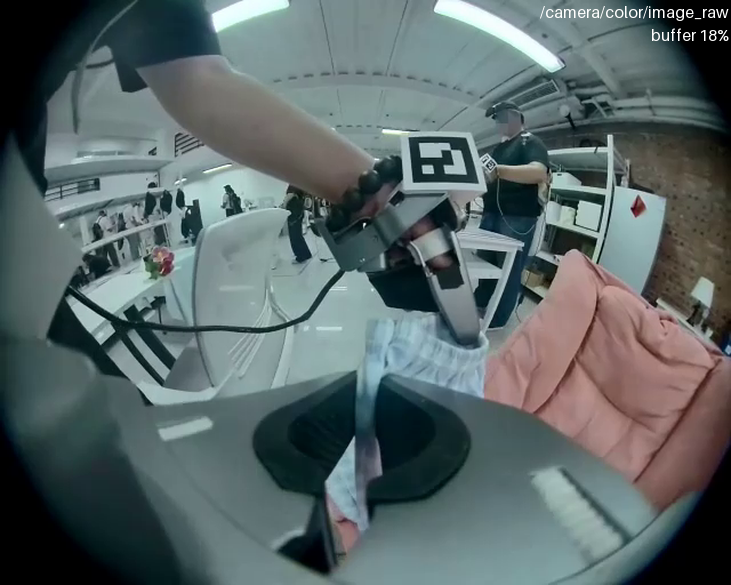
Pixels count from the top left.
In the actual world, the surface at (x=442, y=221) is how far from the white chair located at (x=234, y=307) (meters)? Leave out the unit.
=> 0.469
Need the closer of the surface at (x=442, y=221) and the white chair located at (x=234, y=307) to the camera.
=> surface at (x=442, y=221)
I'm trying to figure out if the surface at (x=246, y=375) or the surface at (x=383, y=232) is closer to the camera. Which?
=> surface at (x=383, y=232)
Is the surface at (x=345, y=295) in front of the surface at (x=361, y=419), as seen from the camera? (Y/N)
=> N
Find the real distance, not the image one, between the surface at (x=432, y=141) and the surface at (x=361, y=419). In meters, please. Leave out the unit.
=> 0.207
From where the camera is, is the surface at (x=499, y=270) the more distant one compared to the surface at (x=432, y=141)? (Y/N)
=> Y
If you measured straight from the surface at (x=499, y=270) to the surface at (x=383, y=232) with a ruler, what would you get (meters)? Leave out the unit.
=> 1.170
